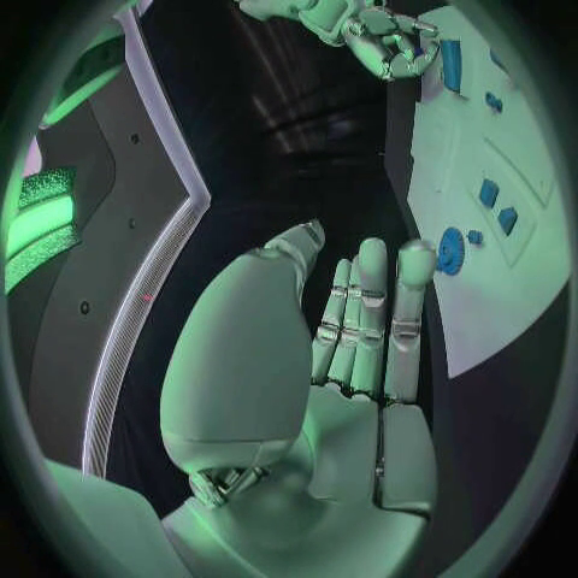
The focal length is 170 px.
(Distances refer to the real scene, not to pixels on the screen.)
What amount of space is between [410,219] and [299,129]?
1.067 m

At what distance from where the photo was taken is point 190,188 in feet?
4.321

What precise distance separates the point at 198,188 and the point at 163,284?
0.842 metres

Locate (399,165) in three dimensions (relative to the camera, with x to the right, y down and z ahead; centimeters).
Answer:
(36.0, -32.5, 40.7)

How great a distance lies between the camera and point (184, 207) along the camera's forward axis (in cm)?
129.7

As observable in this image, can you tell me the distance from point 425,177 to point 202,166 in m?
1.922

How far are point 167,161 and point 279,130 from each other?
104.5 centimetres

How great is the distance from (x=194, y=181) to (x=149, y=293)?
3.169 feet

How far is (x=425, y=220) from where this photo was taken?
0.899ft

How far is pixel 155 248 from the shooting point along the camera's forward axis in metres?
1.104

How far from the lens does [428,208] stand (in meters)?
0.256

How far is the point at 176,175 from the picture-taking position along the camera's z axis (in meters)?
1.171

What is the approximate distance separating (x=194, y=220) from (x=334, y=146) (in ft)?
4.517

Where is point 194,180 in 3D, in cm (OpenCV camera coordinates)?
(-97.5, -87.4, 133.5)

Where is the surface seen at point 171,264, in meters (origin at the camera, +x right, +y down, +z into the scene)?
(-1.079, -0.170, 1.229)

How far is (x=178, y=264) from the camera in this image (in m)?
1.217

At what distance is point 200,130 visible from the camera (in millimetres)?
1183

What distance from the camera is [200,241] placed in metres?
1.239
